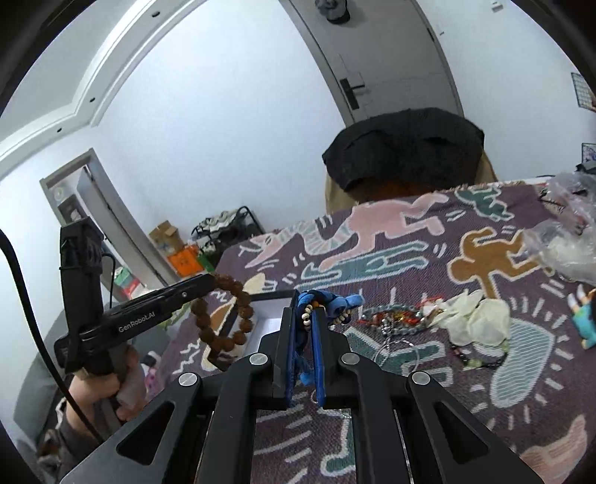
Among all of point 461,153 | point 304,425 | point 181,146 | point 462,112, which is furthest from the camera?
point 181,146

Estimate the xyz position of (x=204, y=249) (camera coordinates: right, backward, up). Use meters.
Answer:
(-0.963, -2.130, 0.069)

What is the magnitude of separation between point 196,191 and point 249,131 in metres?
0.792

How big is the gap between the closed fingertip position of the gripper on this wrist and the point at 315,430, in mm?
158

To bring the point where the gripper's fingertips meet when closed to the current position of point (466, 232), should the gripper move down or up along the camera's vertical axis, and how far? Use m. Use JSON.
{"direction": "up", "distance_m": 0.076}

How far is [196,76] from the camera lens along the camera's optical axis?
1245 millimetres

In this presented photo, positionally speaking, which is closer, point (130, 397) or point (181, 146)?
point (130, 397)

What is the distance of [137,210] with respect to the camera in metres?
2.219

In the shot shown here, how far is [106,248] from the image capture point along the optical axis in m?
2.603

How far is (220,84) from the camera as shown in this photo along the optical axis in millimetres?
1293

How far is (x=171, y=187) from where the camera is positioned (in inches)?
76.90

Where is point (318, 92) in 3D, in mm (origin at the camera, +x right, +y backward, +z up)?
(112, -1268, 1111)

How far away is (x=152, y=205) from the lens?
7.014ft

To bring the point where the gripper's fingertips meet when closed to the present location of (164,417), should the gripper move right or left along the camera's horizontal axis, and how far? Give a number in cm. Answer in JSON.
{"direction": "left", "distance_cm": 4.4}

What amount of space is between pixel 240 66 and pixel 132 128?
1.304 metres

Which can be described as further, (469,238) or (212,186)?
(212,186)

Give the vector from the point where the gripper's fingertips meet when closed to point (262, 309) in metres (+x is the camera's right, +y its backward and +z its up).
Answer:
(-0.062, -0.213, -0.045)

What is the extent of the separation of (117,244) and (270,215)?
2.228m

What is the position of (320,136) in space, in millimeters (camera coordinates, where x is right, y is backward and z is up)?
(131, -1477, 851)

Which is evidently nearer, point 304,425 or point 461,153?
point 304,425

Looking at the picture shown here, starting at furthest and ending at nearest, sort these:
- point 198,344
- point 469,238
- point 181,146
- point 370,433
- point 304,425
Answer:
point 181,146 → point 198,344 → point 469,238 → point 304,425 → point 370,433

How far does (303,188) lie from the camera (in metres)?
1.765

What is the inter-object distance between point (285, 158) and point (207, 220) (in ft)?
3.012

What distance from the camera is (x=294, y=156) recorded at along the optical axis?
1.610 m

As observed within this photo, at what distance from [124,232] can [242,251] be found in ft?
8.565

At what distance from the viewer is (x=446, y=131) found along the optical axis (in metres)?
0.450

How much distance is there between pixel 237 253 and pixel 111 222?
8.799 feet
